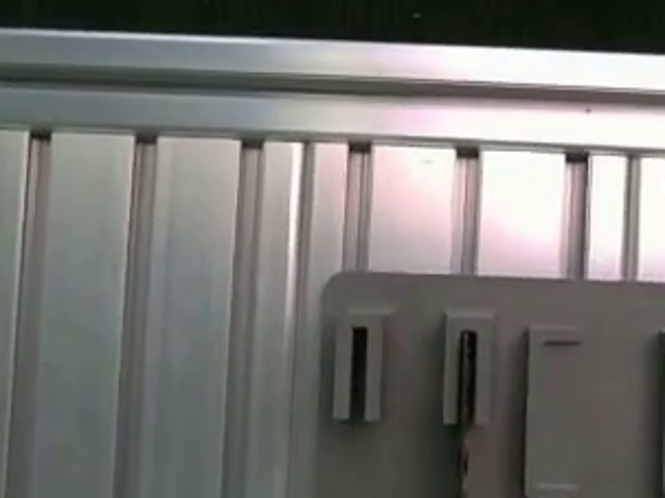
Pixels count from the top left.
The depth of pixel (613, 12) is 1089 millimetres.
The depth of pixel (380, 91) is 323 millimetres.
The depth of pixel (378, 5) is 1135 millimetres.
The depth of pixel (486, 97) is 317 millimetres.
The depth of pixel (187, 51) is 330 millimetres.
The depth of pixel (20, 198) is 336 millimetres.
